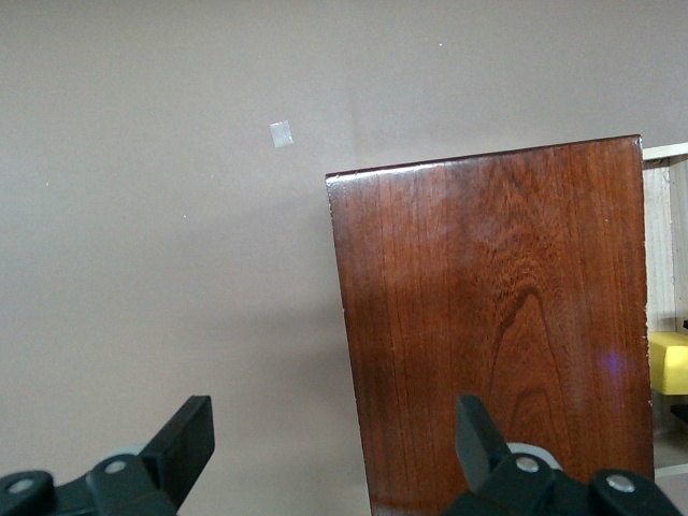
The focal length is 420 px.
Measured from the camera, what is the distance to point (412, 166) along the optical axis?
335 mm

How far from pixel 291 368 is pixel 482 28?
1.658ft

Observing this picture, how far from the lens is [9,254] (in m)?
0.554

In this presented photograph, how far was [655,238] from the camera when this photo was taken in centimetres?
43.3

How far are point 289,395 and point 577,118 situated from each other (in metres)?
0.528

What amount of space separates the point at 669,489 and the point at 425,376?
517mm

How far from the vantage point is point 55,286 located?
55.9cm

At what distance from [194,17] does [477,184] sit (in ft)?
1.395

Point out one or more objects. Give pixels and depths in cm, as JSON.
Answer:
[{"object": "cube", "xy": [669, 360], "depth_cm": 39.5}]

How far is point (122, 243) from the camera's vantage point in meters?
0.552

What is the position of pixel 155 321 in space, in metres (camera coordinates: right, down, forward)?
(-0.261, 0.081, 0.565)

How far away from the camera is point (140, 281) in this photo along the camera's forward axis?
0.558 meters

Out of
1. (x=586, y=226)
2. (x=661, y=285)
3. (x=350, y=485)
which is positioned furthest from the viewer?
(x=350, y=485)

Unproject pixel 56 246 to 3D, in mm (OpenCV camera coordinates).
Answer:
(-389, -21, 552)

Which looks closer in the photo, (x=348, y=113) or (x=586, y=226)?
(x=586, y=226)

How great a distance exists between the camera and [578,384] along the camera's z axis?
14.08 inches

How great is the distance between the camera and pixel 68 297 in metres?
0.561

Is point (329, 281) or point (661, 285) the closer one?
point (661, 285)
